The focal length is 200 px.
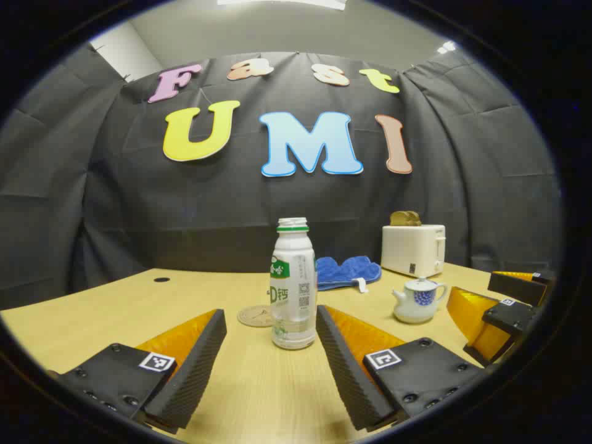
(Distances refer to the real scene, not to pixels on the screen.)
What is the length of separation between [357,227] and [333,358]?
68.0 centimetres

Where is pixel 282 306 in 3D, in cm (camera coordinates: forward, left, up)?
(23.3, 1.5, -12.3)

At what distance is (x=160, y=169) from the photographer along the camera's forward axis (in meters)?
0.64

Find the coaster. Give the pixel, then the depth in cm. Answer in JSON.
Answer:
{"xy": [254, 316], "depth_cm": 35.0}

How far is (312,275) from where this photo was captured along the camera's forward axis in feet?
0.79

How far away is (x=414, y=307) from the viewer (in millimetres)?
262

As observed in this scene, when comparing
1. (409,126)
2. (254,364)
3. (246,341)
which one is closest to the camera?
(254,364)

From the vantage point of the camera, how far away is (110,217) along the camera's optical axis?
0.58m

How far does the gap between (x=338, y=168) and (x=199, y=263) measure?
0.68 meters

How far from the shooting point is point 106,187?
56.1 centimetres

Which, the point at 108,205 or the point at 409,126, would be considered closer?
the point at 108,205

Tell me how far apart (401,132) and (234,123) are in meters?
0.78

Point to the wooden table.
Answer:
(75, 320)

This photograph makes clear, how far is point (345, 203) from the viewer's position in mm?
724

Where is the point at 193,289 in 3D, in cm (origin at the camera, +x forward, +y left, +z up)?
(49.1, 29.6, -22.9)

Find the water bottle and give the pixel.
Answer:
(293,283)

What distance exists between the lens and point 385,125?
76.6cm

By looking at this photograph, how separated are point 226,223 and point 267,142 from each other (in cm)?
38.3

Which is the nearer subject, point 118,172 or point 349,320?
point 349,320

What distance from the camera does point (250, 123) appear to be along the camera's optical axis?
2.252 ft
